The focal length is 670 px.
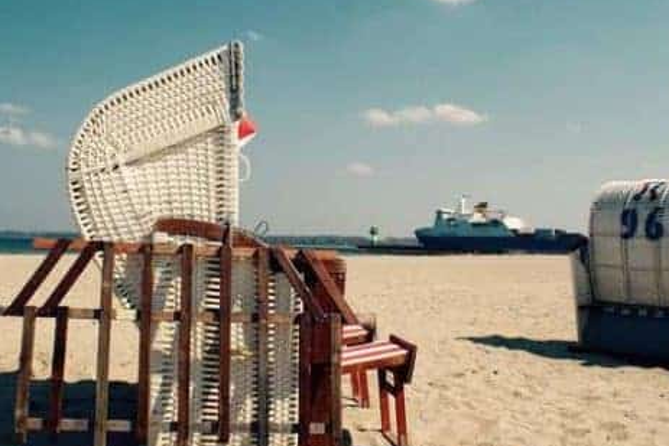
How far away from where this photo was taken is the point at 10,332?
9.34 metres

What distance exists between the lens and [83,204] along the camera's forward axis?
14.7 ft

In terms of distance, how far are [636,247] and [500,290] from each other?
10.8 metres

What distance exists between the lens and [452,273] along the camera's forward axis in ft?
89.9

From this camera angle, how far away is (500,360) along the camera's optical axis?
8.37 m

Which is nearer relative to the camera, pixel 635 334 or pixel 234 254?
pixel 234 254

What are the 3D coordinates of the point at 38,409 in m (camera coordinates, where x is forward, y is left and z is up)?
(5.93, 2.54, -1.59)

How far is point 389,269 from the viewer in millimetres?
29966

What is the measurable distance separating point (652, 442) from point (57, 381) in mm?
4280

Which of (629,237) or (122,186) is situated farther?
(629,237)

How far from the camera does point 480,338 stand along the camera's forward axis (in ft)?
33.2

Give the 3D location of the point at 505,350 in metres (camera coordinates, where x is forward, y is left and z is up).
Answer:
(9.15, -2.32, -1.72)

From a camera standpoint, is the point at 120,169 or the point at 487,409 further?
the point at 487,409

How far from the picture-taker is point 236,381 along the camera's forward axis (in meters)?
4.41

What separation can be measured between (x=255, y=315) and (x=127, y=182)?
1.28 m

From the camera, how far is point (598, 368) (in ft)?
26.1

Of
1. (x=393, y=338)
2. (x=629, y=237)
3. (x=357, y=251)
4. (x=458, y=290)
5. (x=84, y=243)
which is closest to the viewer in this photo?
(x=84, y=243)

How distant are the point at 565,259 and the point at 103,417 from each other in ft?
152

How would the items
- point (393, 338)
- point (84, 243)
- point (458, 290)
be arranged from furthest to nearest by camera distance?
point (458, 290) > point (393, 338) > point (84, 243)

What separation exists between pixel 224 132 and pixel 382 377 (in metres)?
2.20

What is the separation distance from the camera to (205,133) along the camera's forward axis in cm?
465

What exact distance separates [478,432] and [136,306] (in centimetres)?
282

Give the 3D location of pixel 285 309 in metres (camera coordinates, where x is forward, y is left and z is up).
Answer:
(4.43, 0.32, -0.56)
